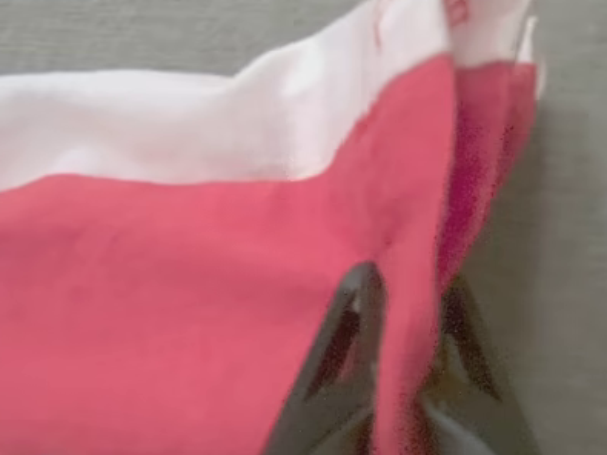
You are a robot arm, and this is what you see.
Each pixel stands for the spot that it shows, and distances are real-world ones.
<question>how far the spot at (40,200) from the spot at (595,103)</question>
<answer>roughly 10.9 centimetres</answer>
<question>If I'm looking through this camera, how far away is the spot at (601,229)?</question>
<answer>13.0 centimetres or so.</answer>
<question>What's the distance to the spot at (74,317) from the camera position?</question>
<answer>It's roughly 13.8 centimetres from the lens.</answer>
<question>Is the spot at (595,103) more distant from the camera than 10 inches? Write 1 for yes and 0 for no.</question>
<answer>0</answer>
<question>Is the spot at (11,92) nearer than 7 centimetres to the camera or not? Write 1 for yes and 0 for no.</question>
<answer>0</answer>
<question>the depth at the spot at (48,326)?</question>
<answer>Roughly 14.0 centimetres from the viewpoint.</answer>
